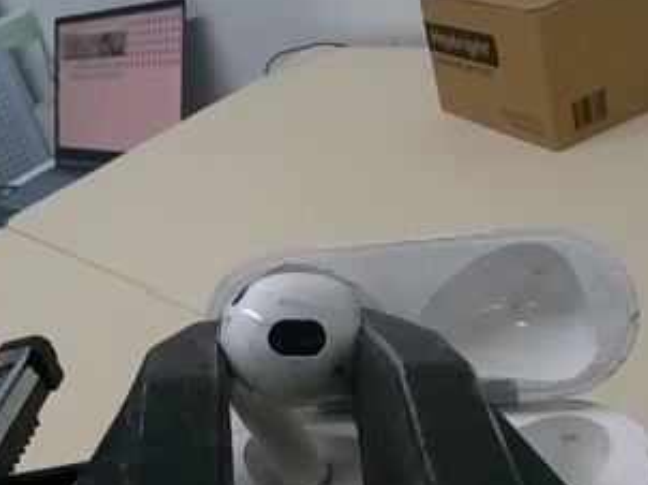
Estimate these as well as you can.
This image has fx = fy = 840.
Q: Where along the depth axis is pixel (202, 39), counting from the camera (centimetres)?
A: ~103.9 centimetres.
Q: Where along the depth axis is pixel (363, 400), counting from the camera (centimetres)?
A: ~8.7 centimetres.
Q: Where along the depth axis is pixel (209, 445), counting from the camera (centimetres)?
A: ~6.9 centimetres.
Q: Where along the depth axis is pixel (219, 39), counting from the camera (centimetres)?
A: ~101.8 centimetres.
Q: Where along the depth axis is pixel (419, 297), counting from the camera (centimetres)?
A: ~11.3 centimetres.
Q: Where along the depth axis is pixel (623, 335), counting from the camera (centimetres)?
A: ~11.0 centimetres.
